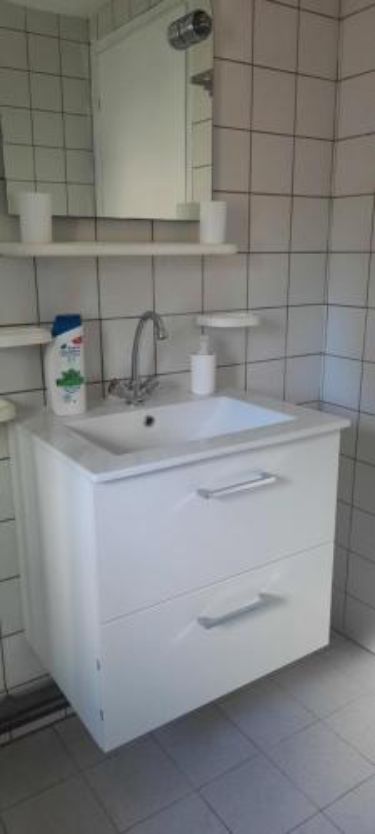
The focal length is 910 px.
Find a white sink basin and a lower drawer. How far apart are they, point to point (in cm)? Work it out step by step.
White sink basin: at (174, 424), depth ≈ 223.8 cm
Lower drawer: at (210, 643), depth ≈ 197.2 cm
Offset across the image ≈ 48.0 cm
Depth offset = 223.8 - 197.2 = 26.6 cm
Distance = √(offset across the image² + depth offset²) = √(48.0² + 26.6²) = 54.9 cm
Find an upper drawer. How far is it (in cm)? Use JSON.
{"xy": [210, 527], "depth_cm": 189.9}
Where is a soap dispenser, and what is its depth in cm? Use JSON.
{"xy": [202, 369], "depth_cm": 229.6}
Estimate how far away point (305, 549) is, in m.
2.11
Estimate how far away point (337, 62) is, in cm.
249.2
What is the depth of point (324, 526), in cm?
213.4
